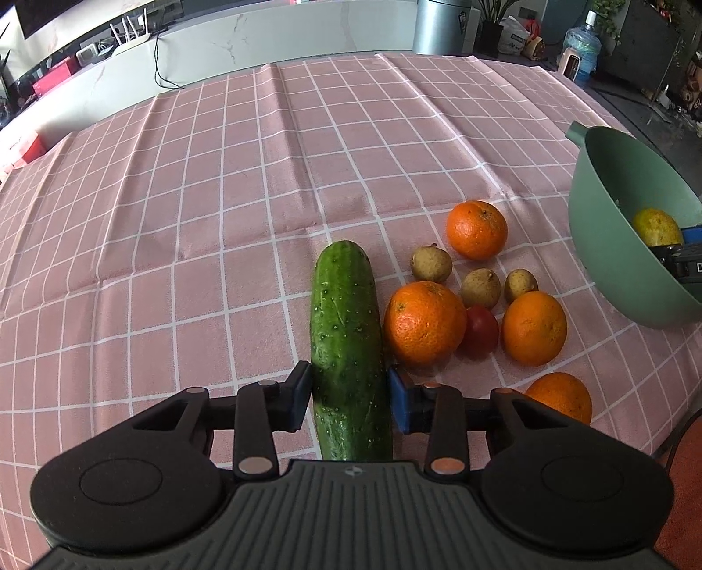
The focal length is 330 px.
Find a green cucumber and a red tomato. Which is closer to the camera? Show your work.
Green cucumber: pixel (346, 346), depth ≈ 14.9 cm
Red tomato: pixel (481, 331), depth ≈ 17.7 cm
Comparison: 14.9 < 17.7
Closer: green cucumber
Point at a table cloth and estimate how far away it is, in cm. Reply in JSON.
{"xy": [219, 197], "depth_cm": 25.2}
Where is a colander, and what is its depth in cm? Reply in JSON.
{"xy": [614, 245], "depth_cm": 16.4}
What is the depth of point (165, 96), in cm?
36.3
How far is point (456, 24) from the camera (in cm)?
106.7
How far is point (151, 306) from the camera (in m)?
0.201
